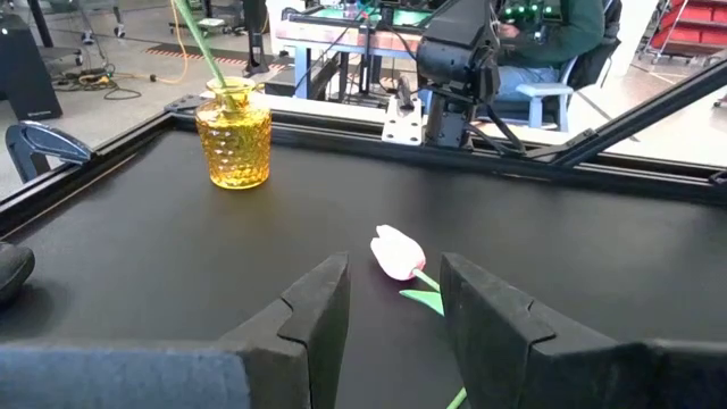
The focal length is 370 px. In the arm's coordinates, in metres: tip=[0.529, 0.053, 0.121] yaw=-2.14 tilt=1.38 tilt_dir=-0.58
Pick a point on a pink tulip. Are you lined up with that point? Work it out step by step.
Pink tulip: at (397, 252)
Where the gripper would land if lowered vertically: below the image
Gap right in the image ≈ 0.018 m
Gap up in the image ≈ 0.140 m
Image right, in the arm's axes = (cos(yaw), sin(yaw)) = (cos(-2.14), sin(-2.14)) = (-0.539, -0.842)
Image up, in the arm's axes = (-sin(yaw), cos(yaw)) = (0.842, -0.539)
Move = gap right · image right + gap up · image up = 0.018 · (-0.539, -0.842) + 0.140 · (0.842, -0.539) = (0.108, -0.091) m
New position = tip + move = (0.529, 0.053) + (0.108, -0.091) = (0.637, -0.038) m
Length of the move = √(0.108² + (-0.091)²) = 0.141 m
Lined up (within 0.02 m)? 0.141 ≥ 0.02, so no
